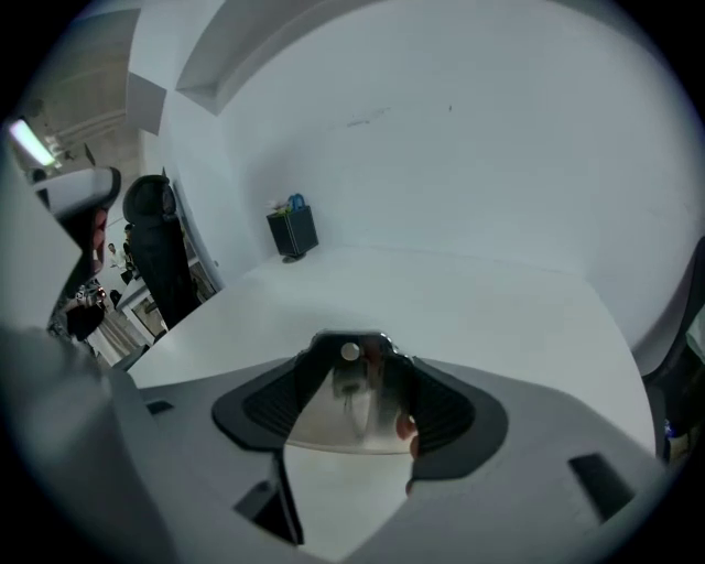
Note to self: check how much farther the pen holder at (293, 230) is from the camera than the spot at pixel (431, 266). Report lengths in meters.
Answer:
about 0.084 m
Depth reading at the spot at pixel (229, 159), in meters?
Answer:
about 0.467 m
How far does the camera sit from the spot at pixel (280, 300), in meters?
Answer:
about 0.296 m
